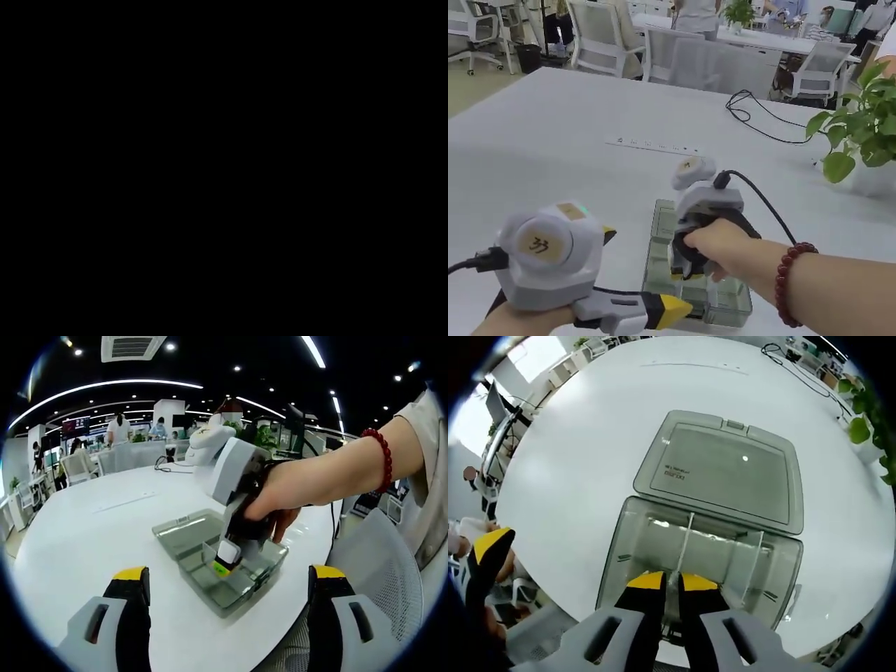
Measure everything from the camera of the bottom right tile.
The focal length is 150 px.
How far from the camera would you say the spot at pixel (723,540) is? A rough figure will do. About 14 cm from the camera.
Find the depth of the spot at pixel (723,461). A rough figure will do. Approximately 14 cm.
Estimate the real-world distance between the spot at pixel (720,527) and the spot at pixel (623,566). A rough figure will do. Looks like 10 cm.
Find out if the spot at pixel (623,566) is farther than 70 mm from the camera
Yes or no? yes
